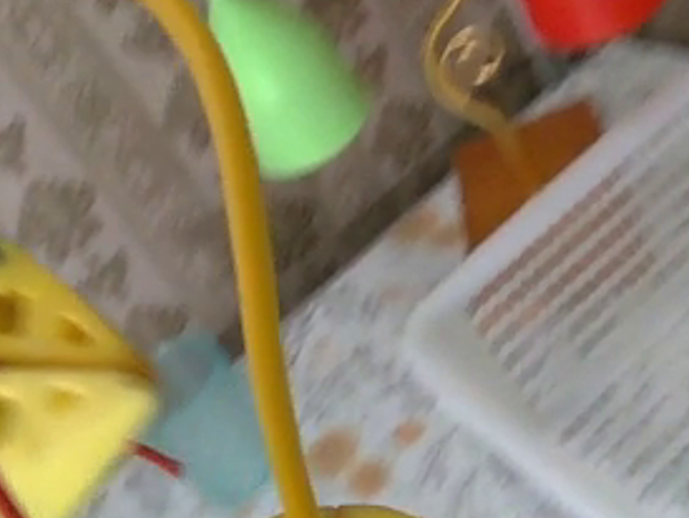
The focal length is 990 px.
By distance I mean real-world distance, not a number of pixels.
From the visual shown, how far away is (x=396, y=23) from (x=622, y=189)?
0.327 m

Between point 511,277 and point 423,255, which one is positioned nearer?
point 511,277

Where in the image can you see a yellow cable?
[197,61]

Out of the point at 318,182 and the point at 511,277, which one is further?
the point at 318,182

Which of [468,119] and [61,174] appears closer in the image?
[61,174]

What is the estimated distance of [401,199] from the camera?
0.903 metres

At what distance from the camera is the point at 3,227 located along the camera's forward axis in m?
0.725

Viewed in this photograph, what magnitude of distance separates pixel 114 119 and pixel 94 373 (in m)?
0.589

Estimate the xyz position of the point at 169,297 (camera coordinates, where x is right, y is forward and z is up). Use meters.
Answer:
(-0.144, 0.814, -0.031)

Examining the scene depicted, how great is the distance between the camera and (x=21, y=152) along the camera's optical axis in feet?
2.340

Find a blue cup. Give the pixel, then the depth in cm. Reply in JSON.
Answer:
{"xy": [207, 413], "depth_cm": 61.6}

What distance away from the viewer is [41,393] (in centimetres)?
17.9

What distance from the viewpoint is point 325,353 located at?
733 millimetres

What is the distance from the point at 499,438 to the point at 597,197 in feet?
0.614

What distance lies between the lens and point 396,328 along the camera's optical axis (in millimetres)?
715

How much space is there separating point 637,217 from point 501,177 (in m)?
0.177

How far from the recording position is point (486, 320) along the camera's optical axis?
56.3 centimetres

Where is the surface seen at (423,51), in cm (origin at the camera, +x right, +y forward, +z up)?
(7.0, 86.4, 18.5)

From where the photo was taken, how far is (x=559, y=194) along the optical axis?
56.8 cm
